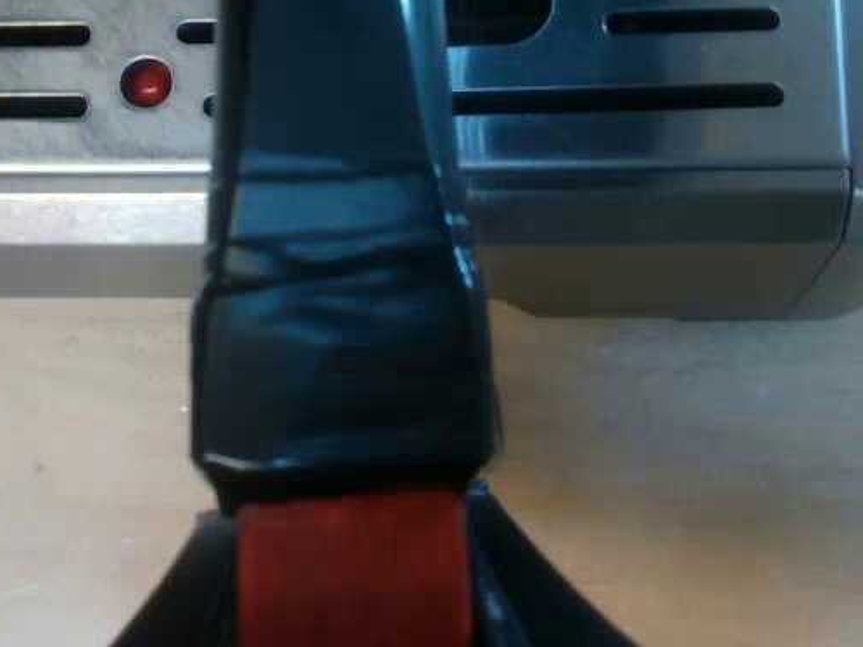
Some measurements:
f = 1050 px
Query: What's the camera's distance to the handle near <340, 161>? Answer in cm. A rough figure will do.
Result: The handle near <340, 161> sits about 10 centimetres away.
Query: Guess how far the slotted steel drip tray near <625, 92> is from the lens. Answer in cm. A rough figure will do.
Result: It's about 21 centimetres away.
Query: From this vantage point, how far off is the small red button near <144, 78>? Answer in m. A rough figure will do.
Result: I'd say 0.22 metres.
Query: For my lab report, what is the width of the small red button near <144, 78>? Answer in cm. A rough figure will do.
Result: roughly 1 centimetre
